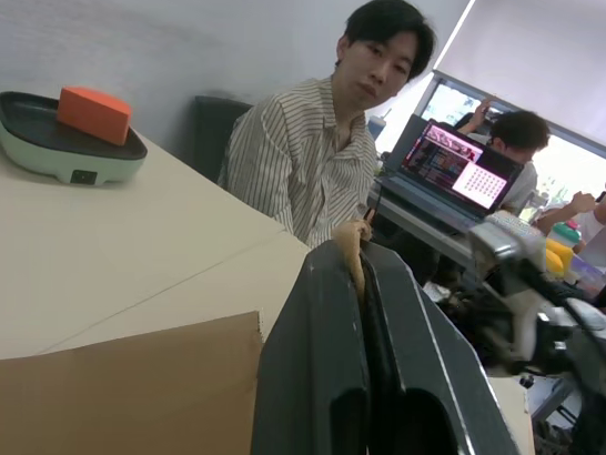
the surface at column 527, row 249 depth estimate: 12.7 in
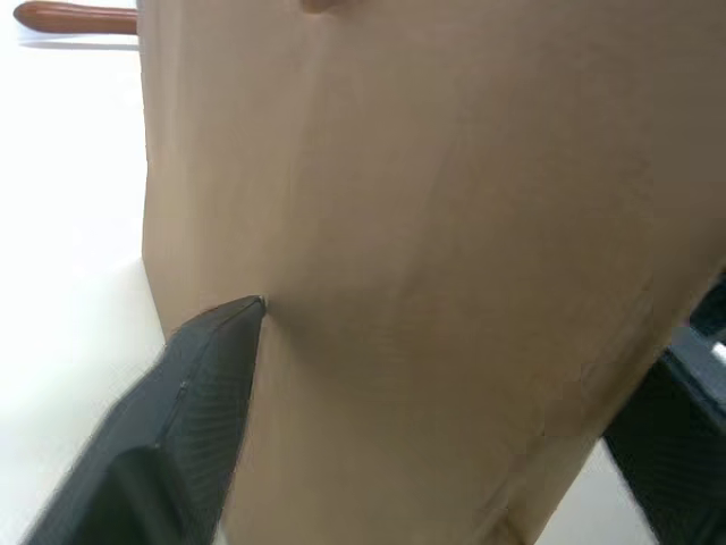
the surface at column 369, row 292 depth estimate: 3.1 in
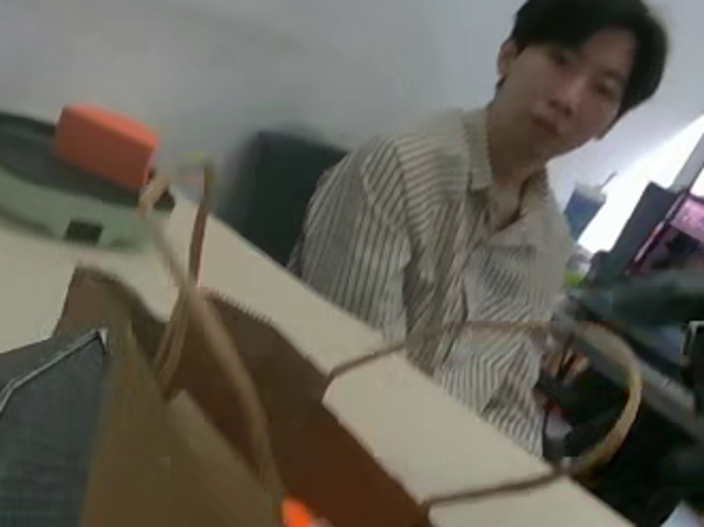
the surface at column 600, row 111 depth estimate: 44.4 in
